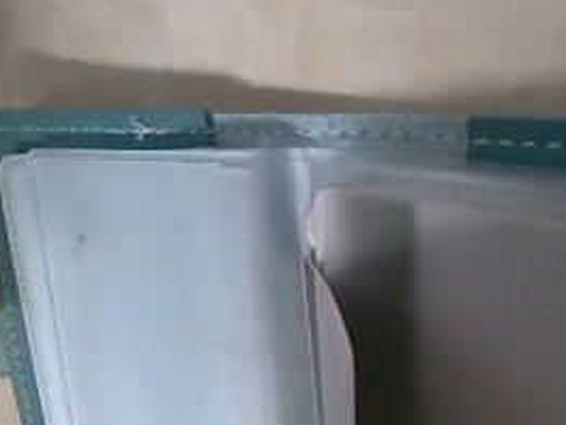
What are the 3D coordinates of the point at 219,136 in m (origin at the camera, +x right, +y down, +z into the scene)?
(-0.009, -0.011, 0.127)

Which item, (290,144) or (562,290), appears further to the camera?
(290,144)

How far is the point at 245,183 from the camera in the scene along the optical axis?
11.7 centimetres

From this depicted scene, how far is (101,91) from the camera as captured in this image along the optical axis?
0.152 m

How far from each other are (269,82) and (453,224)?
40 millimetres

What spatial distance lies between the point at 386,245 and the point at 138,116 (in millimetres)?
52

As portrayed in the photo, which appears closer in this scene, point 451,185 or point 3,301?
point 451,185

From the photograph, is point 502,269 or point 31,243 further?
point 31,243

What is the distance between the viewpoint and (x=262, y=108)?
0.125m

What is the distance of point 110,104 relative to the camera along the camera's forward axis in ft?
0.496

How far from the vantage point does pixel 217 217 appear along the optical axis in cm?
12.1

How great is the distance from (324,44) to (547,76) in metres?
0.033

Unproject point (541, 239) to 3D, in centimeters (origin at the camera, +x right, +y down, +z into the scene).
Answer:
(2.7, 0.3, 8.8)

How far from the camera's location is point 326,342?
0.111 m

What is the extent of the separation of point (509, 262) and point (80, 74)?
0.094 m

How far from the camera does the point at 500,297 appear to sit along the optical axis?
0.301 feet

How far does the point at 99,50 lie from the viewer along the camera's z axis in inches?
5.93

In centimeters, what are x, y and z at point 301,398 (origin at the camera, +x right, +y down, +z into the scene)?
(0.3, 2.6, 11.8)

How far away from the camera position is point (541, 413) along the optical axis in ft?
0.296

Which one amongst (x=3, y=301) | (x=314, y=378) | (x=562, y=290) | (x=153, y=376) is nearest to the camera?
(x=562, y=290)

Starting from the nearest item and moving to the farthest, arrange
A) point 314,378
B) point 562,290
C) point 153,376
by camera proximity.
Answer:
point 562,290 < point 314,378 < point 153,376

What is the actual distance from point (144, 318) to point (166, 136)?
0.095 feet
